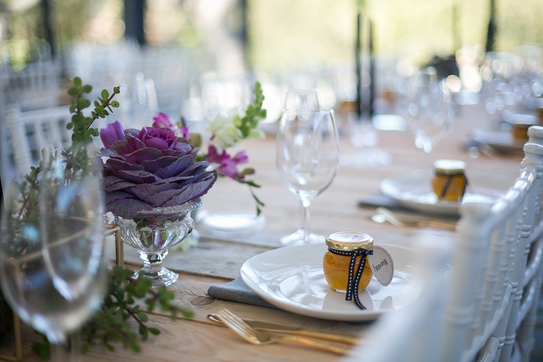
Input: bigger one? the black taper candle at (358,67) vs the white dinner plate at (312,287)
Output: black taper candle
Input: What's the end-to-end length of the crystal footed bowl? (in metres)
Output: 0.135
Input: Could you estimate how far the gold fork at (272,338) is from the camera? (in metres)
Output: 1.035
